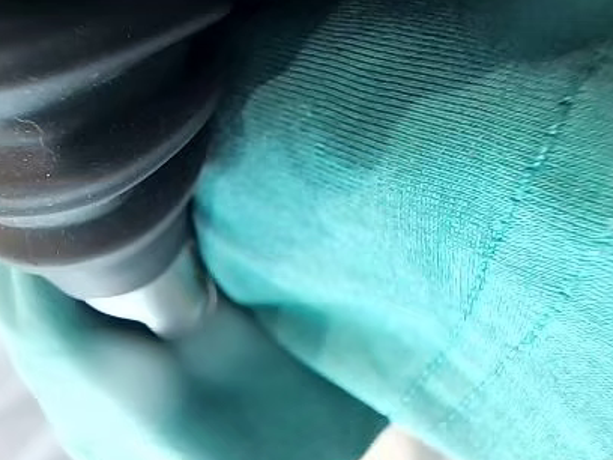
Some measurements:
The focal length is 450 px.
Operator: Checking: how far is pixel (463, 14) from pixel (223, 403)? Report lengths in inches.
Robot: The vector from pixel (463, 14) to pixel (223, 403) has a length of 3.3in.
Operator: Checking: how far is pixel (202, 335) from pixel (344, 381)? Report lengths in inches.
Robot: The vector from pixel (202, 335) to pixel (344, 381) has a length of 1.2in.
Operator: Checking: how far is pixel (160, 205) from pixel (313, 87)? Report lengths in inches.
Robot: The vector from pixel (160, 205) to pixel (313, 87) has a length of 1.1in.
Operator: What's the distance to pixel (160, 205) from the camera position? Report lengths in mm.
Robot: Pixel (160, 205) is at a depth of 64mm.
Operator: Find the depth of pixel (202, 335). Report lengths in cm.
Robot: The range from the camera to pixel (202, 335) is 9.5cm.
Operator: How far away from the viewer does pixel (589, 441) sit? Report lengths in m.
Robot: Relative to the camera, pixel (589, 441) sits at a depth of 0.075m.
